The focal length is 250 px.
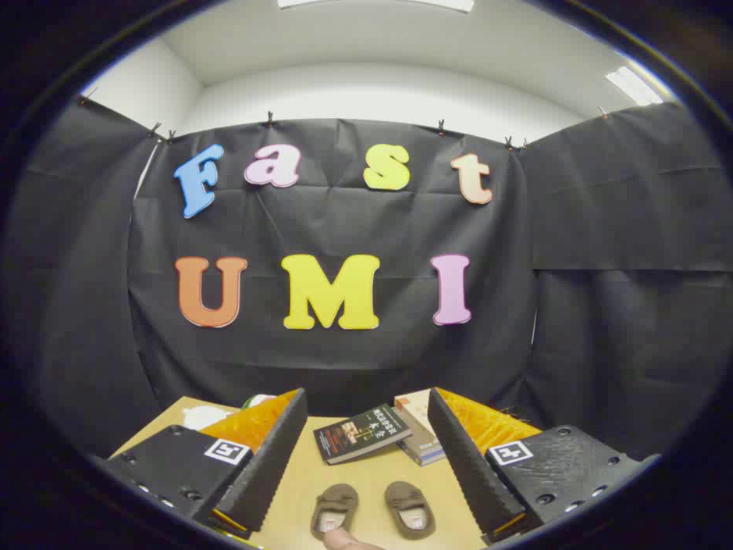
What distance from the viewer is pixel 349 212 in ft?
3.192

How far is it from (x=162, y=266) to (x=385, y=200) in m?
1.035

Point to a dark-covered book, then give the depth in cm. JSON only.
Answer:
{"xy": [361, 433], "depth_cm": 56.2}

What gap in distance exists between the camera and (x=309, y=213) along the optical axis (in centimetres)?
95.0

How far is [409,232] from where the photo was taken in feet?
3.237

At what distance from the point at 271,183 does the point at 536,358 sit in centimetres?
144.8

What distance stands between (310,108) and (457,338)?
161.3 cm

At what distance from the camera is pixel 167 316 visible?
81.4 cm

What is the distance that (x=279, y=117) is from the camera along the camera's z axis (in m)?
1.120

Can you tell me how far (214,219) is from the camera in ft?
2.951

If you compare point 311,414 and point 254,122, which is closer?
point 311,414

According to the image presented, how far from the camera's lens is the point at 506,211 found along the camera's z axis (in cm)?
102.7

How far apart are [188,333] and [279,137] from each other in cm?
109.6

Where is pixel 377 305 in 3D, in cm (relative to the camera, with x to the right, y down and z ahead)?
(4.0, 12.8, 92.7)

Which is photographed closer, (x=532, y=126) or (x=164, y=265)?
(x=164, y=265)

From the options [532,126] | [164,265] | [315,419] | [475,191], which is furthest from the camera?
[532,126]

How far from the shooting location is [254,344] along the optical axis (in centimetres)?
85.9

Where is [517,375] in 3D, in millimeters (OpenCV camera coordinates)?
(690, 529, 912)

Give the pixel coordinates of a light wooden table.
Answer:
(371, 482)
